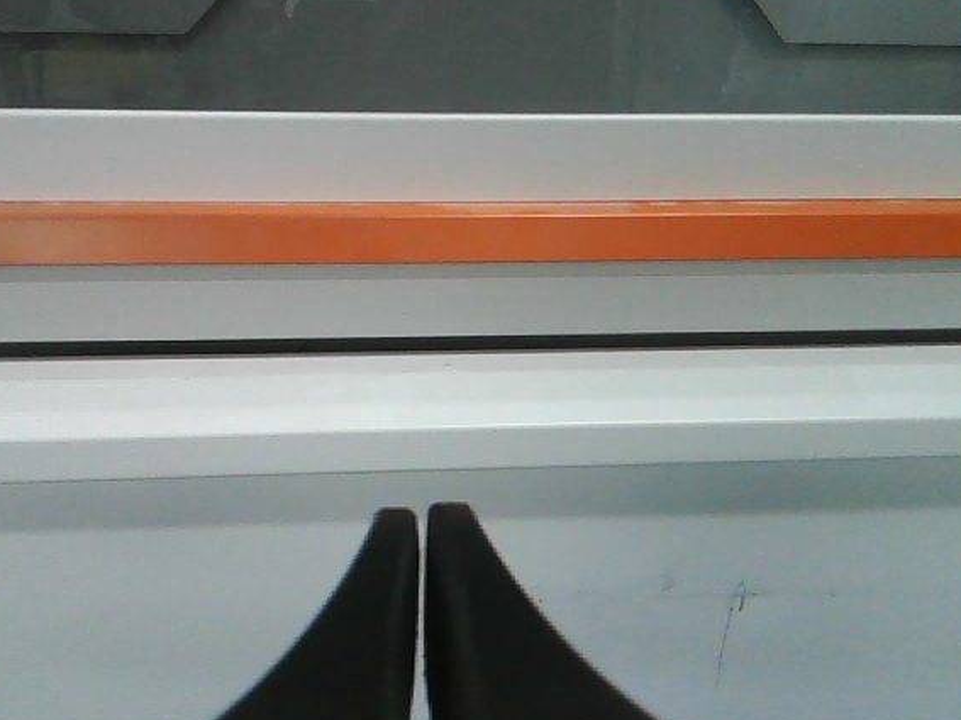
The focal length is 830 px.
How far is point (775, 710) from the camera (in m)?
0.406
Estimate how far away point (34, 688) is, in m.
0.375
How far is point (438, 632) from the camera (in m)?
0.097
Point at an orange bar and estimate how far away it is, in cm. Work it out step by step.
Pixel: (688, 229)
Endpoints: (442, 205), (442, 261)
Apparent size = 261 - 205 = 56 px
True size ~ 2.3 cm
Distance from the camera = focal length * true size / apparent size = 830 * 2.3 / 56 = 34.1 cm
